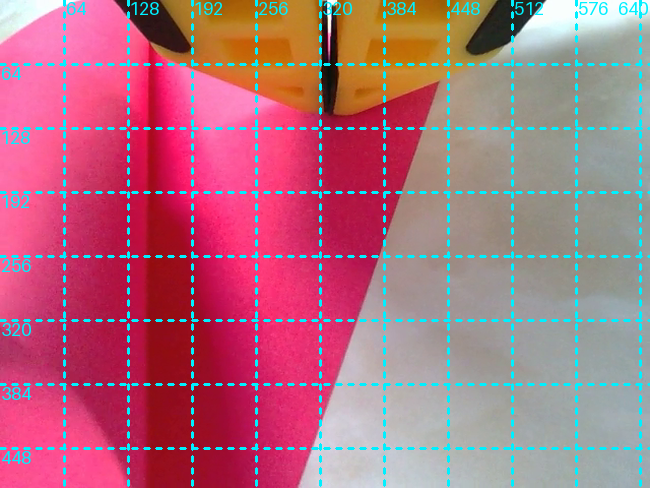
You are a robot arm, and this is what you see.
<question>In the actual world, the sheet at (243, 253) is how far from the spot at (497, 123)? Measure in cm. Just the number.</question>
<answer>5.6</answer>
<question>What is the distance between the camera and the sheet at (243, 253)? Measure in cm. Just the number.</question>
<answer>8.1</answer>
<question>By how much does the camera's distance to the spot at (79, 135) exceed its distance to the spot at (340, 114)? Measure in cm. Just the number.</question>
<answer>2.6</answer>
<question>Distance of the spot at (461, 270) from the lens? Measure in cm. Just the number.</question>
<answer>6.8</answer>
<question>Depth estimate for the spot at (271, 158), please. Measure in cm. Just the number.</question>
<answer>9.0</answer>
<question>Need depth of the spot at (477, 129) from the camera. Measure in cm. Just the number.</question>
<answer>7.8</answer>
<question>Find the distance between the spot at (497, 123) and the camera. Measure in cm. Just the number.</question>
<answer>7.8</answer>
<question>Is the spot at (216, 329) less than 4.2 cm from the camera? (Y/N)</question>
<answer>N</answer>
